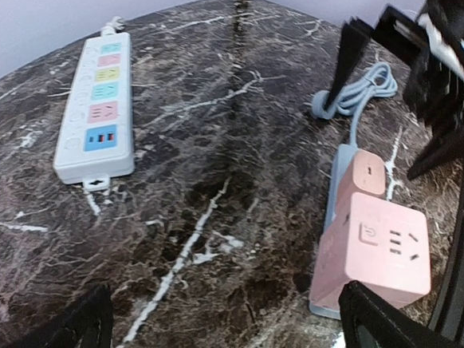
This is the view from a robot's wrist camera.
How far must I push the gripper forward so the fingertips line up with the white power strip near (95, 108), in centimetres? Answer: Approximately 21.7 cm.
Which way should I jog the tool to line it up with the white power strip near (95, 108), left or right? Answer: Left.
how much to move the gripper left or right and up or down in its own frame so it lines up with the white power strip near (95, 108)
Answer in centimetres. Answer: 14.8 cm to the left, then 2.2 cm up.
